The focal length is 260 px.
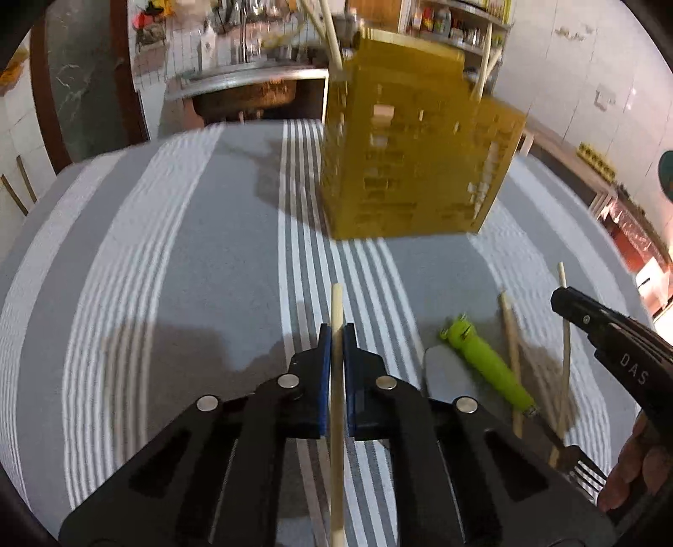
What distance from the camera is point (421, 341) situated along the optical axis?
0.516 ft

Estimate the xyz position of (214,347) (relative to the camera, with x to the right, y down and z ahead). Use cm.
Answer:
(-7.4, 4.8, 14.1)

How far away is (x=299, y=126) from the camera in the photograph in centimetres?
33.1

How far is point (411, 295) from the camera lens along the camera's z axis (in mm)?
179

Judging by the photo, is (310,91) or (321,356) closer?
(321,356)

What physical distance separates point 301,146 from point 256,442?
1.029 feet

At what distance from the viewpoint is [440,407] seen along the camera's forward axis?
0.218 feet

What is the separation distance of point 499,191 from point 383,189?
0.743 ft

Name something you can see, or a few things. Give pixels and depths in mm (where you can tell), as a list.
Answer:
- green frog-handled utensil (488, 362): 139 mm
- yellow holder (412, 168): 169 mm
- fork (583, 467)

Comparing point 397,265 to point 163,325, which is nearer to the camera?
point 163,325

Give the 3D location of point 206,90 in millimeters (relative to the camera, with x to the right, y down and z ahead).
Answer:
(-434, -596, 640)

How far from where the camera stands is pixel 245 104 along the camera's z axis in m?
0.82

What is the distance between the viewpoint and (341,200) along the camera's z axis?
0.18 metres

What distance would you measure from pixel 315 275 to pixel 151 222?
0.543 feet

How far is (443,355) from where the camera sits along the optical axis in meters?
0.15

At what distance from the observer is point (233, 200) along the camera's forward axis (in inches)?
8.78

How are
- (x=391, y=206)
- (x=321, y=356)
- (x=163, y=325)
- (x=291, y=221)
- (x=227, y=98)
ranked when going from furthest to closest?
(x=227, y=98) > (x=291, y=221) > (x=391, y=206) > (x=163, y=325) > (x=321, y=356)

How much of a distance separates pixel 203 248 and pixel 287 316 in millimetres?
90
